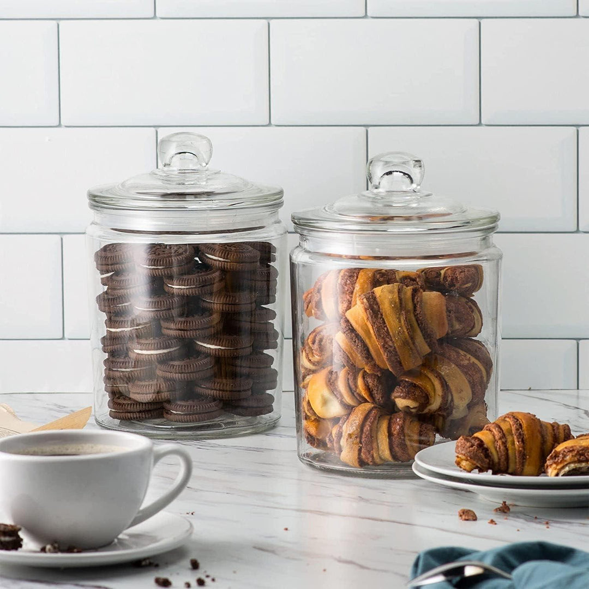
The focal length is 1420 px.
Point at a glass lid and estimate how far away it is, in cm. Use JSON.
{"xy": [395, 204], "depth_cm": 96.7}
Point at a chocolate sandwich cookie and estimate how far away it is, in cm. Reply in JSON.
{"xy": [229, 256], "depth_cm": 102.8}
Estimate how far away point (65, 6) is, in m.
1.175
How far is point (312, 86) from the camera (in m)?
1.177
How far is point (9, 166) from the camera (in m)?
1.190
